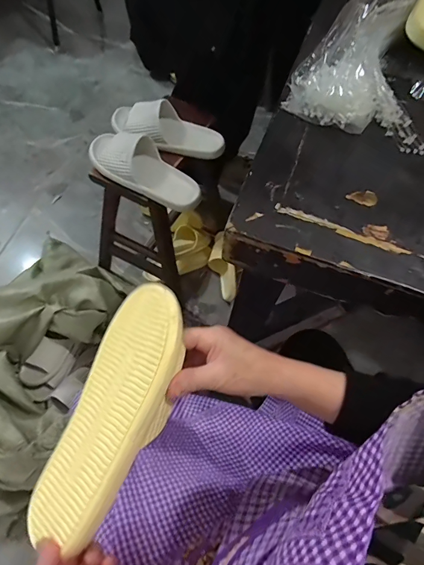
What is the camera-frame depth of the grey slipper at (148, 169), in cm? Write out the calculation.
Opposite edges: (92, 141), (200, 195)
True span across the line of sight ~ 26.2 cm
Span in the image = sqrt((200 - 92)**2 + (195 - 141)**2) = 121 px
Focal length ~ 370 px
Distance from the camera = focal length * true span / span in the image = 370 * 26.2 / 121 = 80.1 cm
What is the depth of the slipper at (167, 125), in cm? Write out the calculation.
Opposite edges: (116, 109), (222, 153)
True span across the line of sight ~ 26.7 cm
Span in the image = sqrt((222 - 116)**2 + (153 - 109)**2) = 115 px
Distance from the camera = focal length * true span / span in the image = 370 * 26.7 / 115 = 85.9 cm
